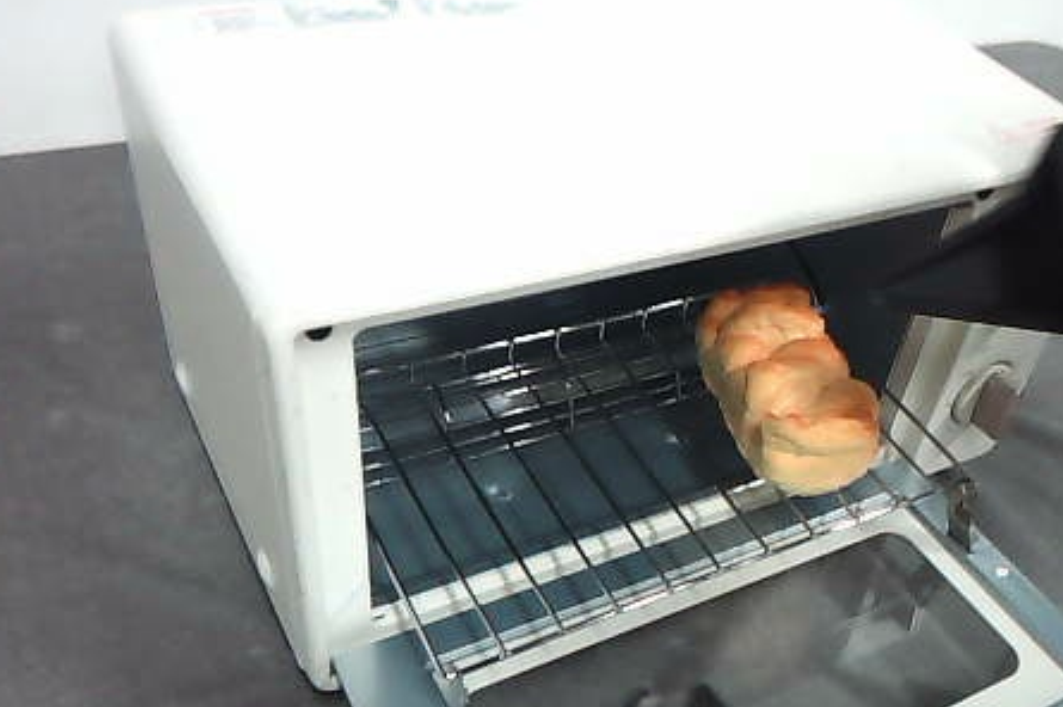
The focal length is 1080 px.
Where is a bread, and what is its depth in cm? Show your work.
Location: (803, 421)
Endpoints: (722, 294), (847, 481)
Size in the image = sqrt((847 - 722)^2 + (481 - 294)^2) = 225 px
Physical size ≈ 10.0 cm
Depth = focal length * physical size / size in the image = 1080 * 10.0 / 225 = 48.0 cm
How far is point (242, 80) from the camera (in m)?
0.379
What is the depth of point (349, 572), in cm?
37.6
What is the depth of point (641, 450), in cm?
54.0
